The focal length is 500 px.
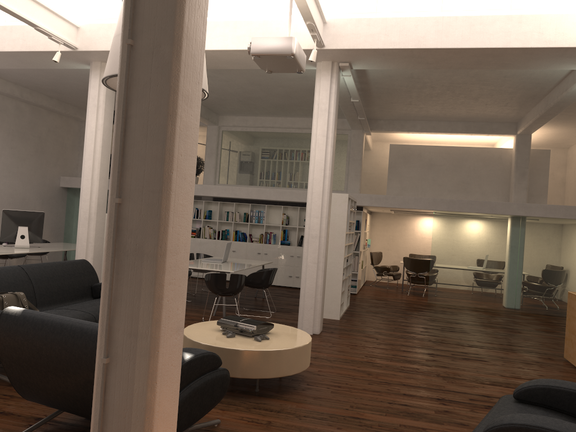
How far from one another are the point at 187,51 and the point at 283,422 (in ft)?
12.1

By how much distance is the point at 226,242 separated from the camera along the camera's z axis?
1573 cm

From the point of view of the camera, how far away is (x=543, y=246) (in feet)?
44.8

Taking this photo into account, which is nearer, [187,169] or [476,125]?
[187,169]

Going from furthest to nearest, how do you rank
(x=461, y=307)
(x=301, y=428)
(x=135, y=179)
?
1. (x=461, y=307)
2. (x=301, y=428)
3. (x=135, y=179)

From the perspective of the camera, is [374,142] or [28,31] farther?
[374,142]

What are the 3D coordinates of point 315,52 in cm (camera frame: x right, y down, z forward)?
(45, -261, 798)

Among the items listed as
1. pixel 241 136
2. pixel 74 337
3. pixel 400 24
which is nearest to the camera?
pixel 74 337

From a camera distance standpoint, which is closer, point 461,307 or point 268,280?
point 268,280

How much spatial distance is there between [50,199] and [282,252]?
782 cm

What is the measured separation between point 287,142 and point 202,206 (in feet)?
11.3

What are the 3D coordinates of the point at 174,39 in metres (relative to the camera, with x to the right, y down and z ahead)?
(-0.67, -1.04, 2.94)

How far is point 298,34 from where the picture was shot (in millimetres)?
8563

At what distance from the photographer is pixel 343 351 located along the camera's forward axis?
8028 mm

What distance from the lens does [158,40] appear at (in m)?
2.96

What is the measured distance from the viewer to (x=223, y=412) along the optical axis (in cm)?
515

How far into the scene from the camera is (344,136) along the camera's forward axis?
51.3ft

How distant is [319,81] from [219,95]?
204 inches

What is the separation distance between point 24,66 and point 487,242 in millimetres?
12465

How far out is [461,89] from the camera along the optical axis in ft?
37.6

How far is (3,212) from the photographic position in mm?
11512

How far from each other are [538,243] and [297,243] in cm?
679

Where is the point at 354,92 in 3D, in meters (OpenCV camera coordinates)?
(1.45, -2.68, 10.84)
